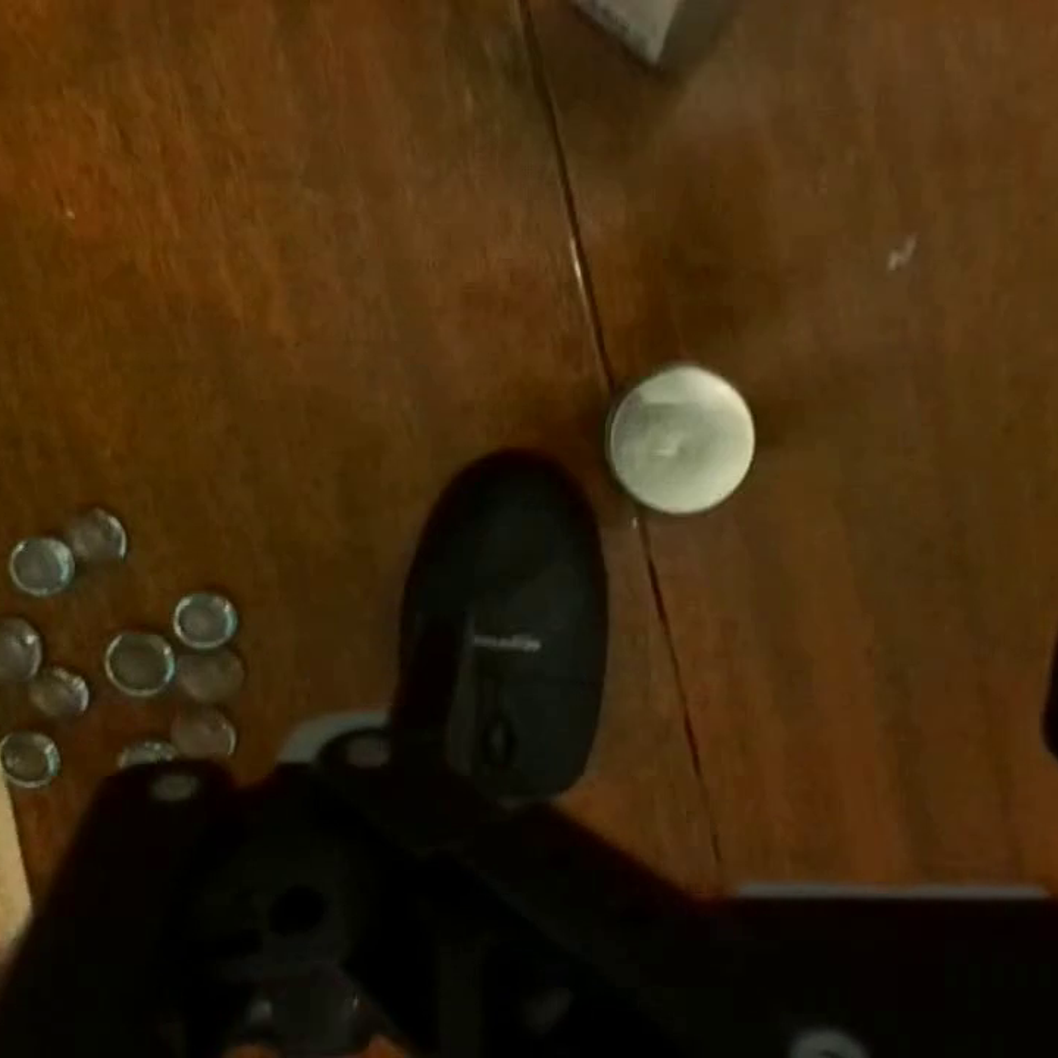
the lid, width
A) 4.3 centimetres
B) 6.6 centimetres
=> A
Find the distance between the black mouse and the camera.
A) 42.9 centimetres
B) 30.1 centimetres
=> B
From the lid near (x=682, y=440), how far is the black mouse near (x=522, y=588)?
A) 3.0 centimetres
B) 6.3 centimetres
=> B
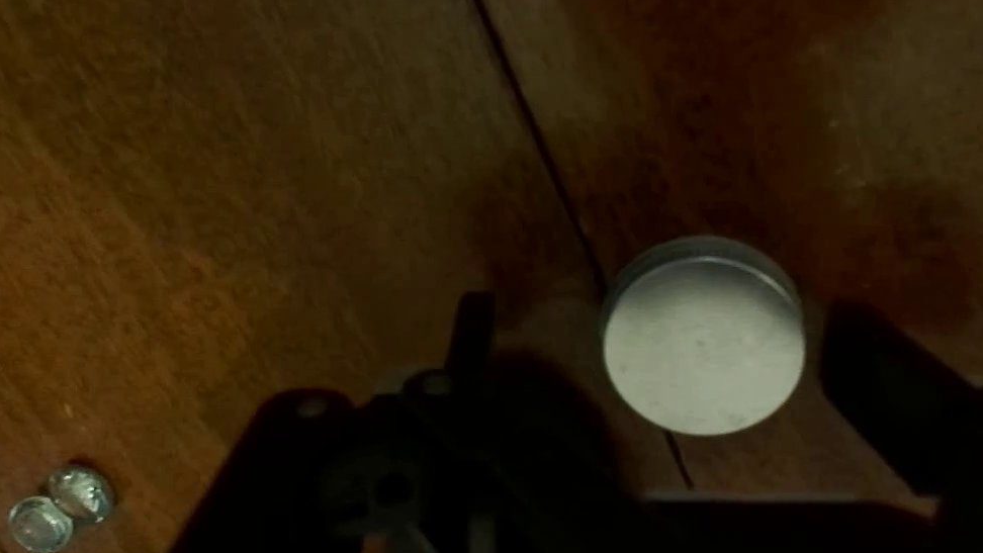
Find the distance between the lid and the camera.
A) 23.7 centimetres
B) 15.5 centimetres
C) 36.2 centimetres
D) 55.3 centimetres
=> B
